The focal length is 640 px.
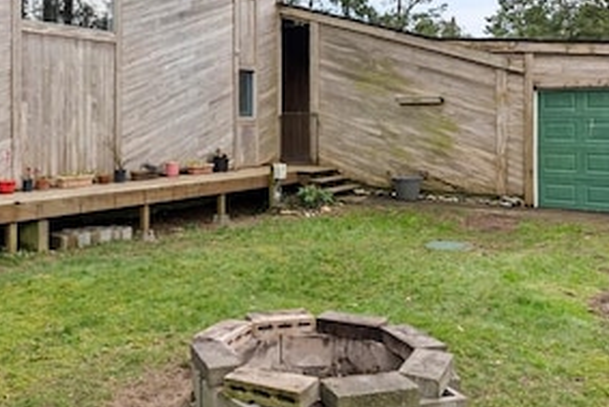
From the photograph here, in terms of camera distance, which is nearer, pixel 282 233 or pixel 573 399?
pixel 573 399

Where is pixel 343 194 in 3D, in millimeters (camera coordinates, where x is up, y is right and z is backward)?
(206, 633, -11605)

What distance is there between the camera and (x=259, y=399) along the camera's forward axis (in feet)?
9.02

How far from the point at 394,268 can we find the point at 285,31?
876 cm

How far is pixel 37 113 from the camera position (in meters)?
7.79

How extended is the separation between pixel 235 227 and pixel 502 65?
5192mm

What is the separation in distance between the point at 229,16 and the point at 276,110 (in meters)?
2.09

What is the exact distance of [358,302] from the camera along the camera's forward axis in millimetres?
5288

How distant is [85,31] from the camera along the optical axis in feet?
27.3

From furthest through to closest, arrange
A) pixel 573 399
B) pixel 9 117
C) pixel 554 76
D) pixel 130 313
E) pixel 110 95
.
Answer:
pixel 554 76 → pixel 110 95 → pixel 9 117 → pixel 130 313 → pixel 573 399

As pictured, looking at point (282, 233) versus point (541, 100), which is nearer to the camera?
point (282, 233)

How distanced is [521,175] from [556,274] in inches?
185

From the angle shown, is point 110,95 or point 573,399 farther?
point 110,95

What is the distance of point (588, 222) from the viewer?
9509 millimetres

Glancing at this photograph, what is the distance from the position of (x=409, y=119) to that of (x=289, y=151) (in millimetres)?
2714

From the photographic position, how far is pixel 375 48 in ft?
38.1

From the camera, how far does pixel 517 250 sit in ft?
24.7

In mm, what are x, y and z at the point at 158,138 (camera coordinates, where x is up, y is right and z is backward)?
(1018, -2300, -9667)

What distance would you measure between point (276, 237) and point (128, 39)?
376cm

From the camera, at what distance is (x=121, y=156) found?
29.6 ft

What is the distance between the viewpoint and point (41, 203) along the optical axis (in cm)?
684

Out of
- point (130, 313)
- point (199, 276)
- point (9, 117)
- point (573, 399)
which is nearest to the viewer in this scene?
point (573, 399)

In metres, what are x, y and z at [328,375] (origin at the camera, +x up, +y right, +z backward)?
(-0.85, 0.10, -3.45)
